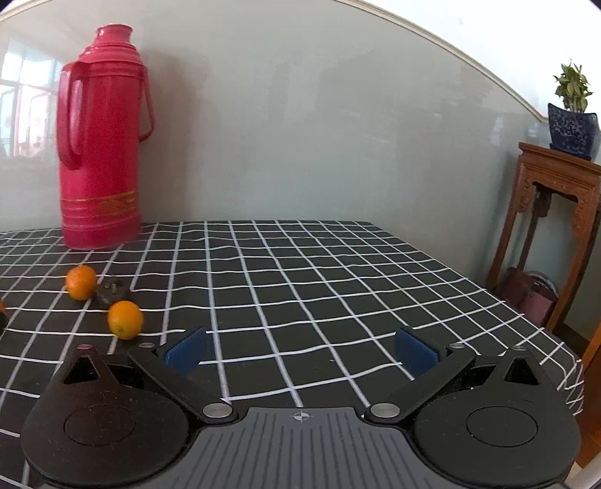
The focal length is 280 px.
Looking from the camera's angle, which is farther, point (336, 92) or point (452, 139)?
point (452, 139)

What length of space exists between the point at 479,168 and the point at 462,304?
0.665 metres

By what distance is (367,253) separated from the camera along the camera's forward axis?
0.465m

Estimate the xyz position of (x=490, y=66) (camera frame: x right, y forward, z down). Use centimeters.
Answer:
(62.8, 65.8, -60.5)

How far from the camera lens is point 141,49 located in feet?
1.281

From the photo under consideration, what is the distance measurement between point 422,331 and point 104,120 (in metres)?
0.487

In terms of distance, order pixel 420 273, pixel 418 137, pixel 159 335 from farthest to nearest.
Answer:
pixel 418 137
pixel 420 273
pixel 159 335

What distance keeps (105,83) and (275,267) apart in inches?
14.45

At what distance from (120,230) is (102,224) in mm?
33

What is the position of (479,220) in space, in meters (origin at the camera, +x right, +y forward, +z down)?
(0.617, 0.848, -0.089)

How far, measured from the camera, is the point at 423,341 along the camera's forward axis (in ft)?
0.321

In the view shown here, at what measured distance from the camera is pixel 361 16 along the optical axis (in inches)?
19.79

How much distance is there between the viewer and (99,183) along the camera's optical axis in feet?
1.104

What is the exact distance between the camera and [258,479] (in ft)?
0.117

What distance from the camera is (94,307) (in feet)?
0.759

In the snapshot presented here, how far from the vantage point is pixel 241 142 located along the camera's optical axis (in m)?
0.528

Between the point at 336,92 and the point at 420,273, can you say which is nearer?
the point at 420,273

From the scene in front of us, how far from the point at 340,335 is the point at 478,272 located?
943mm

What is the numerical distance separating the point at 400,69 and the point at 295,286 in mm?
597

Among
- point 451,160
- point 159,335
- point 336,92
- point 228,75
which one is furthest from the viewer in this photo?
point 451,160

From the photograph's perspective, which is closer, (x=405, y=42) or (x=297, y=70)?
(x=297, y=70)

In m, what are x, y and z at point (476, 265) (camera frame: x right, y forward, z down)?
(0.657, 0.921, 0.071)

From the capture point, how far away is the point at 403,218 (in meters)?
0.721
